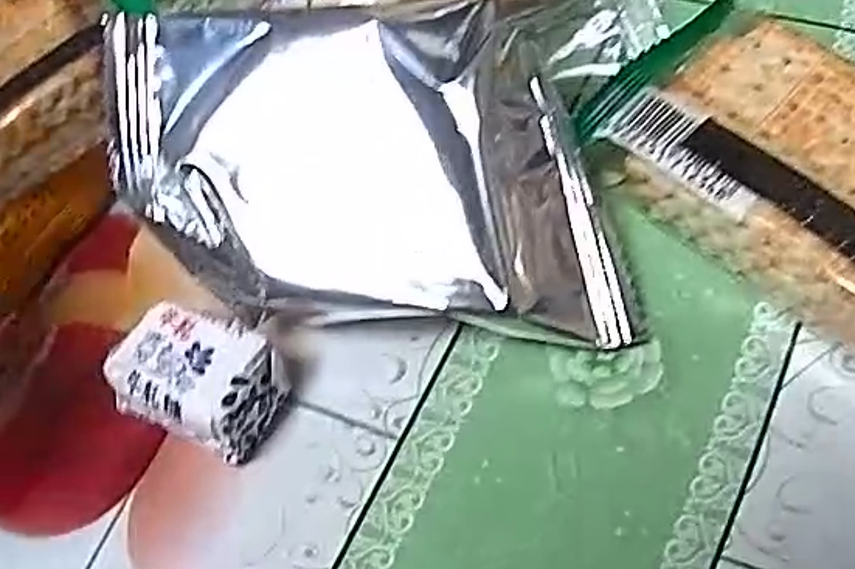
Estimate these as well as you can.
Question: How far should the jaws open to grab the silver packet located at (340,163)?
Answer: roughly 5.8 cm

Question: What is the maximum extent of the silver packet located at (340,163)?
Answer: roughly 9.2 cm

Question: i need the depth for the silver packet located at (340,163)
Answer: roughly 17.2 cm

